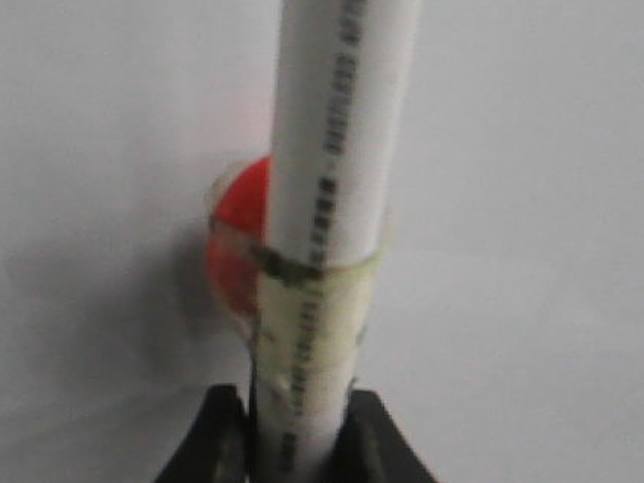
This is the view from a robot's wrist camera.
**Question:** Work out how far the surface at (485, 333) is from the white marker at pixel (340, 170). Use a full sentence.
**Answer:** The estimated distance from the white marker at pixel (340, 170) to the surface at (485, 333) is 80 mm.

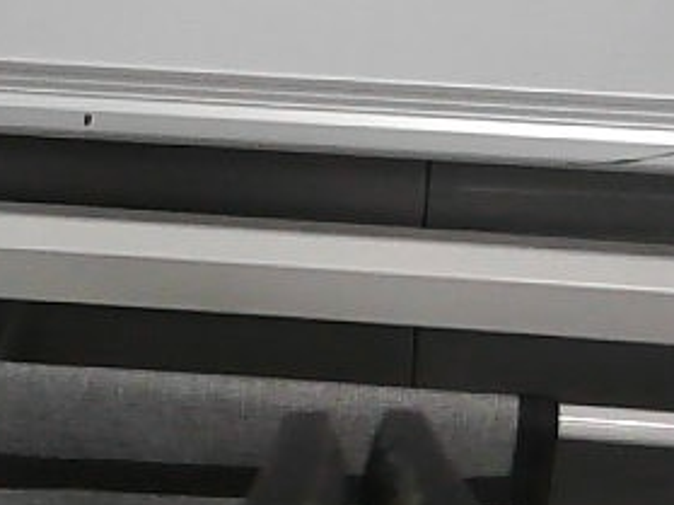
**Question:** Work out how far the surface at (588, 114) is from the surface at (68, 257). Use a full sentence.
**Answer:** The estimated distance from the surface at (68, 257) to the surface at (588, 114) is 137 mm.

